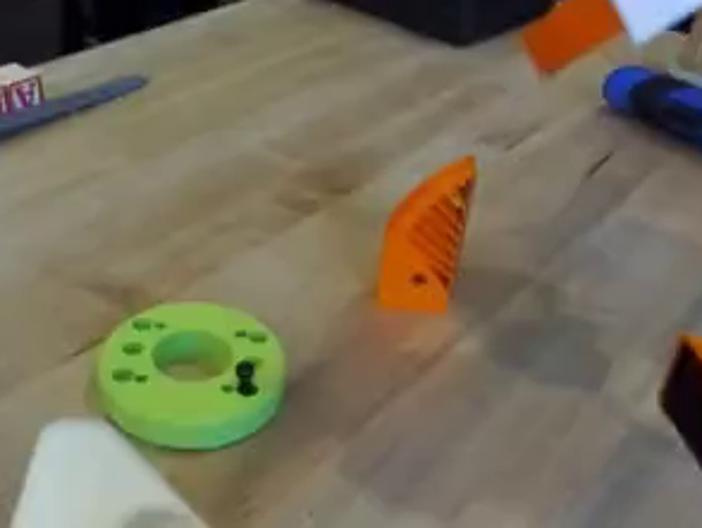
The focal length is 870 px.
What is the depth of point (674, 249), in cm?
54.8
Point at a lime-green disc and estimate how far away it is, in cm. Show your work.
Pixel: (192, 357)
Endpoints: (96, 376), (282, 376)
Size in pixels = 282 − 96 = 186 px
Actual size ≈ 8.6 cm
Depth = focal length × actual size / size in pixels = 870 × 8.6 / 186 = 40.2 cm
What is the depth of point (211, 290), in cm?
48.7
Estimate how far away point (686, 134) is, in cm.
66.1
